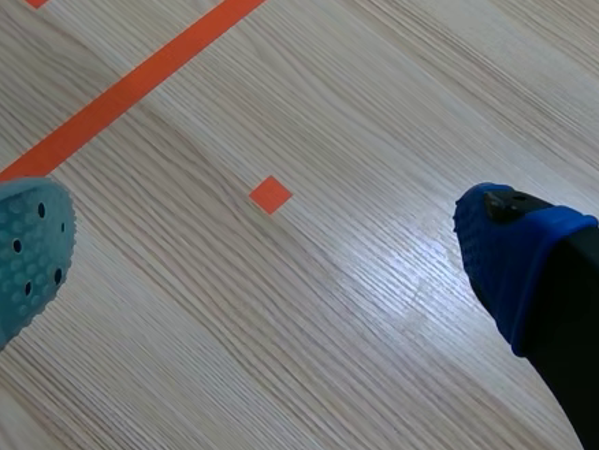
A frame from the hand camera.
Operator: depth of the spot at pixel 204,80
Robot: ~35.4 cm.
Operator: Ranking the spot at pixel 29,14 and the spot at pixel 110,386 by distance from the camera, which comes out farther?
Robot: The spot at pixel 29,14.
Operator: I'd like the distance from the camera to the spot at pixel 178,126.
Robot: ~34.0 cm.
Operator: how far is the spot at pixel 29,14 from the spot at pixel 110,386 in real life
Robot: ~25.1 cm.
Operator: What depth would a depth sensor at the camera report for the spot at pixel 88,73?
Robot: ~34.5 cm.
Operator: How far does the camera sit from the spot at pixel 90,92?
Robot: ~34.1 cm.
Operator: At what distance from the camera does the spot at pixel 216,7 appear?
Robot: ~37.4 cm.
